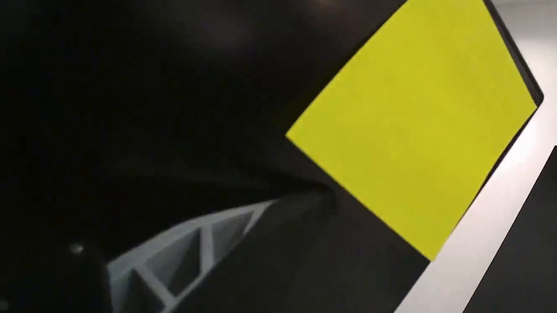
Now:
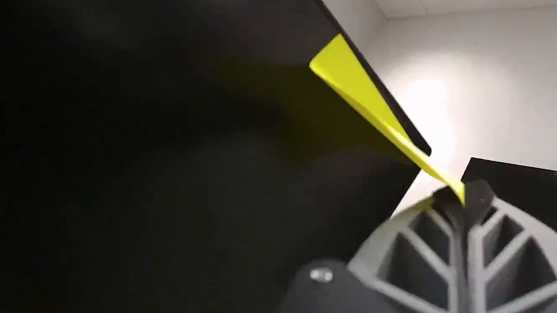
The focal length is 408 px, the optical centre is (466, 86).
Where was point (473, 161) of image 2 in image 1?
[556, 149]
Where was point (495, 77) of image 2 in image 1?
out of view
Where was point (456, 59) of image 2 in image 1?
[541, 47]
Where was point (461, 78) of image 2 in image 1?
[546, 66]
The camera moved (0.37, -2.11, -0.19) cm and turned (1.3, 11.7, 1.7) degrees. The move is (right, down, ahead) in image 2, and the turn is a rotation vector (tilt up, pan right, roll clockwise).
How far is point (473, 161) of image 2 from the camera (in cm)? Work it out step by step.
Match in image 1: (556, 149)
Lens distortion: small
With the camera's turn undone = (556, 149) rotated by (-1.3, -11.7, -1.7) degrees = (473, 155)
Parallax in y = 155 - 161 = -6 px, too small to triangulate
Depth by eye ≈ 165.3 cm
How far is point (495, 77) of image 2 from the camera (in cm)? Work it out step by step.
Match in image 1: out of view, so can't triangulate
Depth by eye ≈ 217.3 cm
